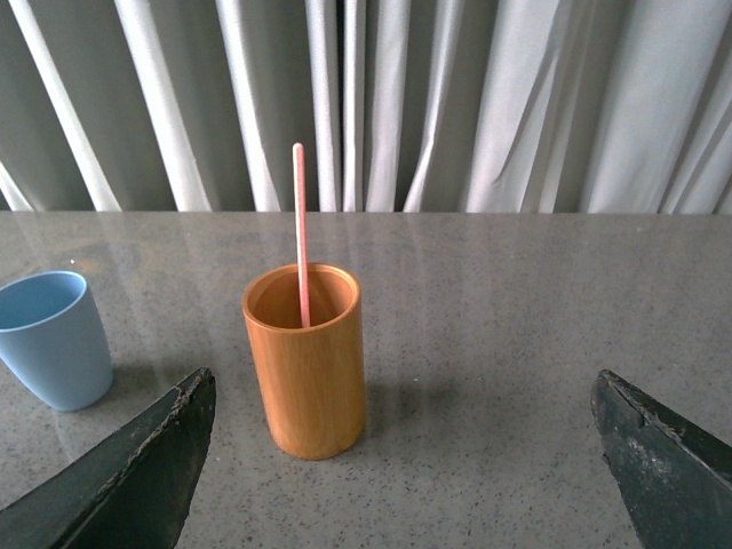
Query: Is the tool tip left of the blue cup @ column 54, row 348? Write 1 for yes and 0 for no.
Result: 0
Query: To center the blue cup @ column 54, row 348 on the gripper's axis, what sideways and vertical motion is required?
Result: 247 millimetres left, then 149 millimetres down
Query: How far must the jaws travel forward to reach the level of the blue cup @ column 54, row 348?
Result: 196 millimetres
